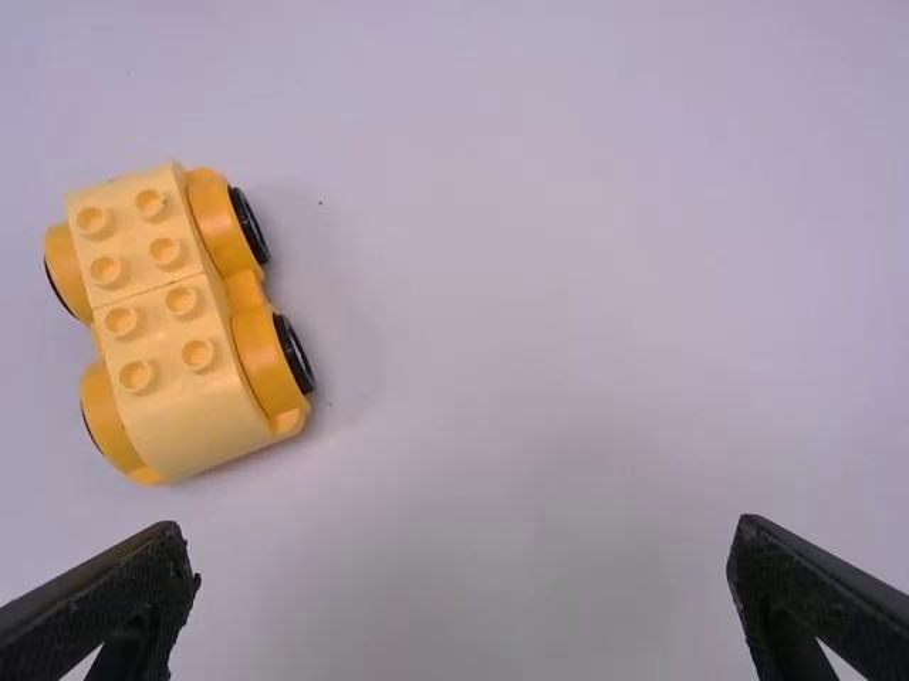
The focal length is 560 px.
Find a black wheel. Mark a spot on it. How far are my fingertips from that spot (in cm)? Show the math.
Where the fingertips would meet: pixel (460, 551), depth ≈ 9.5 cm
Black wheel: pixel (294, 355), depth ≈ 16.0 cm
Ahead = object depth − fingertip depth = 16.0 − 9.5 = 6.5 cm
Right of the fingertips ≈ -4.7 cm
Down from the fingertips ≈ -3.2 cm
Total distance = √(ahead² + right² + down²) = √(6.5² + (-4.7)² + (-3.2)²) = 8.6 cm
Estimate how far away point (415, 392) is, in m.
0.186
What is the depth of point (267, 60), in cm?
21.9
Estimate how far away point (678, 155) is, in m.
0.220
